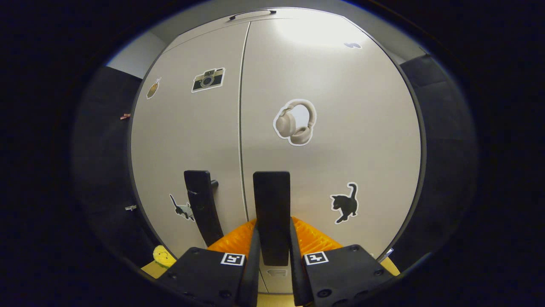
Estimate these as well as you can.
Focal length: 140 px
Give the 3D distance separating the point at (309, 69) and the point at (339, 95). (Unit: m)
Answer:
Straight line: 0.070 meters.
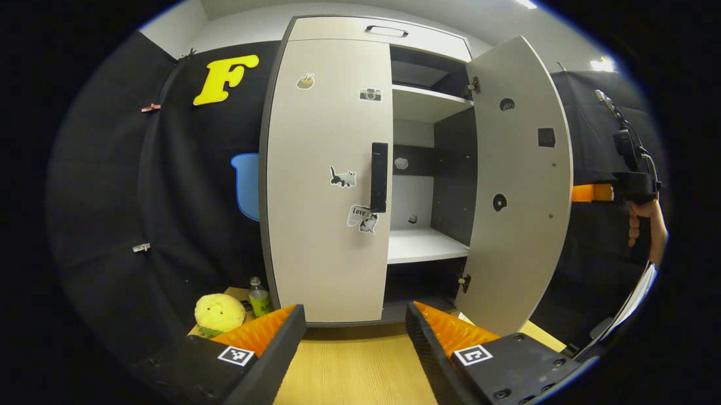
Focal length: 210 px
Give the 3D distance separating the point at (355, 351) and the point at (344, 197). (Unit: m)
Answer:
Straight line: 0.515 meters.
